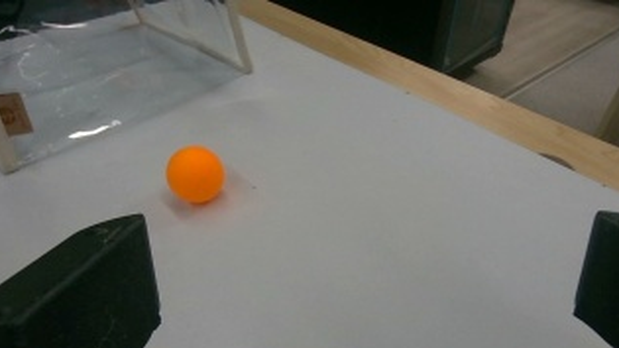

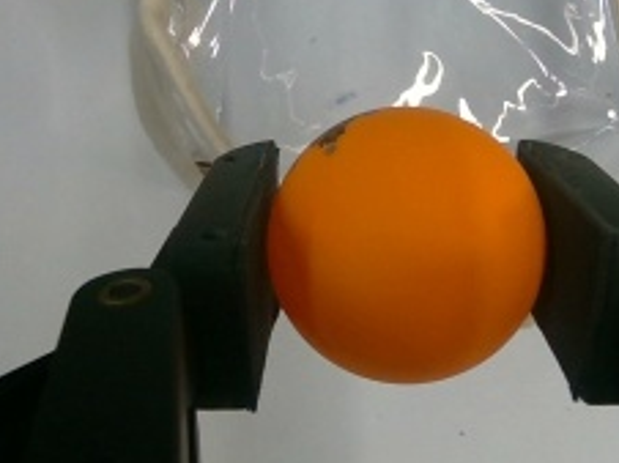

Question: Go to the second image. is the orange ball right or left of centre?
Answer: right

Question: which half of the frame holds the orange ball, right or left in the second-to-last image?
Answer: left

